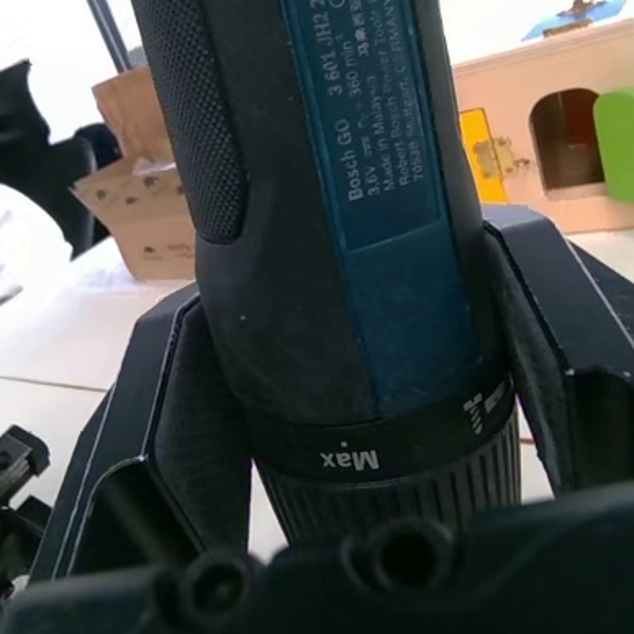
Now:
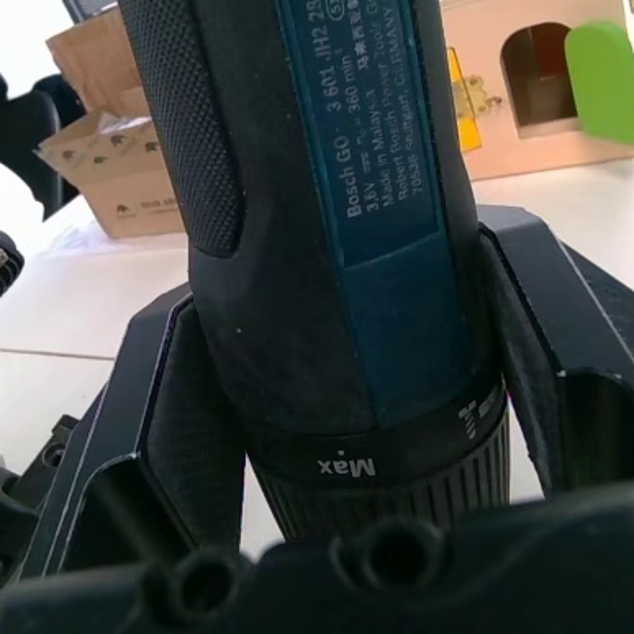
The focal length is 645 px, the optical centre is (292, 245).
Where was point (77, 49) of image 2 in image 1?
[120, 96]
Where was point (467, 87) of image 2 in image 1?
[495, 147]
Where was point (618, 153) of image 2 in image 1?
out of view
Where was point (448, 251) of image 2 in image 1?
moved
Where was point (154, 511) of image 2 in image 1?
on the gripper
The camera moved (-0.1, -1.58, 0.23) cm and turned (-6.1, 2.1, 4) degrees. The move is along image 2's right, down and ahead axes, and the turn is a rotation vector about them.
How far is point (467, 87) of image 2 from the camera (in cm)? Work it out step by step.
Same point in image 1: (495, 147)
Lens distortion: small
Corrected for the turn = (495, 147) rotated by (6.1, -2.1, -4) degrees = (464, 63)
Disparity in y = 63 - 87 = -24 px
Pixels from centre = 63 - 245 = -182 px
Depth = (focal length * move down - pixels from centre * move ahead) / disparity = (645 * (-1.58) - (-182) * 0.23) / (-24) = (-1019.1 - (-41.86)) / (-24) = -977.24 / (-24) = 40.7 cm
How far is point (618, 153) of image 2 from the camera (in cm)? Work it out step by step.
Same point in image 1: out of view, so can't triangulate
Depth: about 41.3 cm
